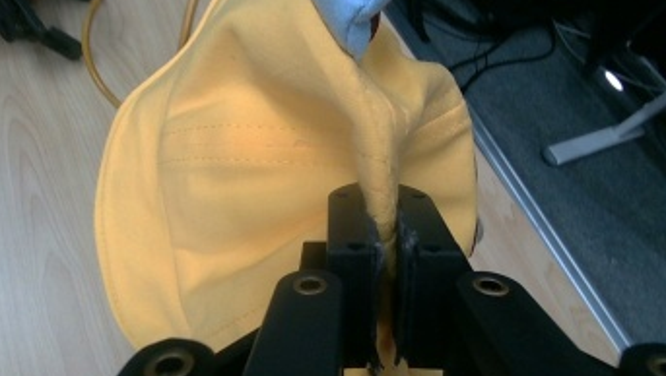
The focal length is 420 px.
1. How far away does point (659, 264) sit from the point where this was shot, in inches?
52.5 in
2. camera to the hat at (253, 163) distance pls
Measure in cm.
14.5 cm
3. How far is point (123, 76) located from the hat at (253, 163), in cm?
39.8 cm
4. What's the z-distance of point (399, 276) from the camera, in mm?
88 mm
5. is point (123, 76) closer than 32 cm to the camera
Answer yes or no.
No
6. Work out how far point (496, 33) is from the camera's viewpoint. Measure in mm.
1702 mm
